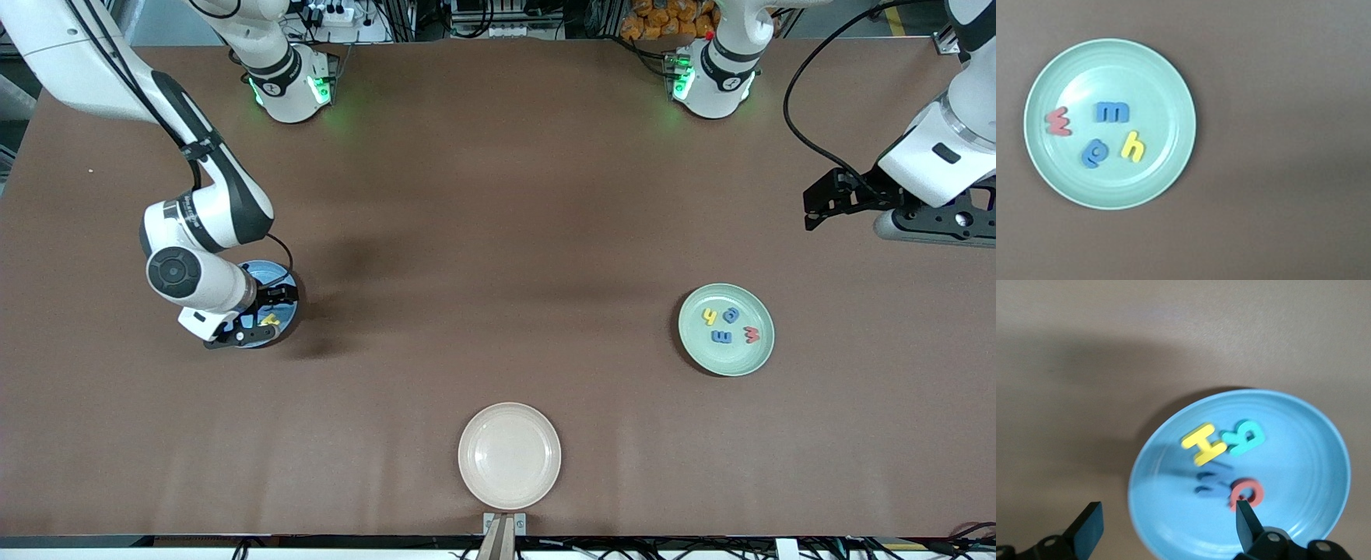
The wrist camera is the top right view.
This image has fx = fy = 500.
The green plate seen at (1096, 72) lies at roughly 59.0 cm from the camera.
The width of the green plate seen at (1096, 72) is 20.2 cm.
